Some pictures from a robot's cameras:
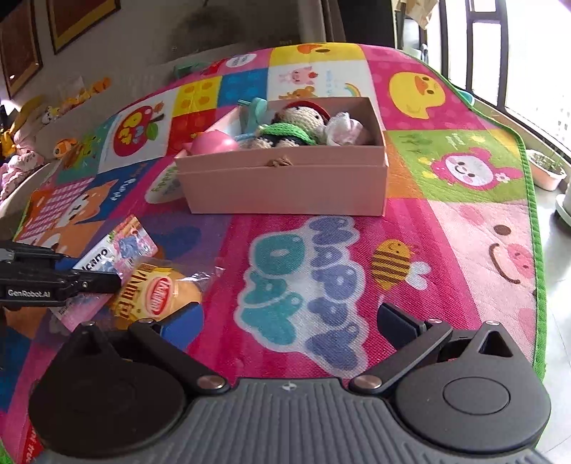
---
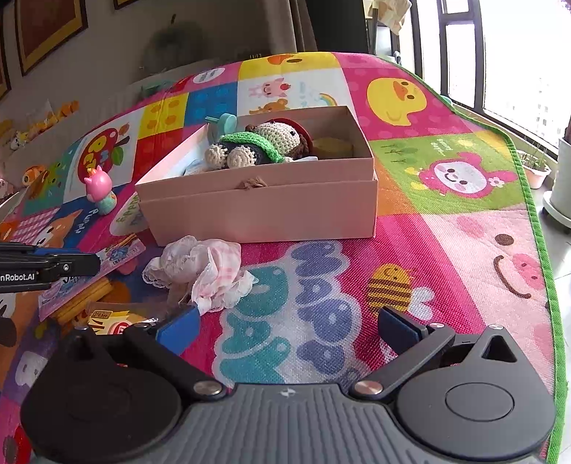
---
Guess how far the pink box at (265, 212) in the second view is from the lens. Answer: 8.3 inches
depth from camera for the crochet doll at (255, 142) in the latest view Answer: 9.0 inches
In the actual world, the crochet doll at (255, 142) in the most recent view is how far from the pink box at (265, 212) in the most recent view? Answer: 2.6 inches
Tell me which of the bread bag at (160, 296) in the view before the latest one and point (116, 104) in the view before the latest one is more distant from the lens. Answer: point (116, 104) in the view before the latest one
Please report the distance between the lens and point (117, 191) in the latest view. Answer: 15.8 inches
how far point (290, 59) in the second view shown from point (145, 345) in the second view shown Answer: 22.9 inches
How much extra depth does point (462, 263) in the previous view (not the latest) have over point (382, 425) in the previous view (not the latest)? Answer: 5.6 inches
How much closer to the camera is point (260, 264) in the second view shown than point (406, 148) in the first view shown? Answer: 5.3 inches
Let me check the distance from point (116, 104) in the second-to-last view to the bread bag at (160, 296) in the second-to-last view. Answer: 59.3 inches
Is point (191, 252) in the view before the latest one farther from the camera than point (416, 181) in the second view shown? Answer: no
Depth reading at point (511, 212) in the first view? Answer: 8.6 inches
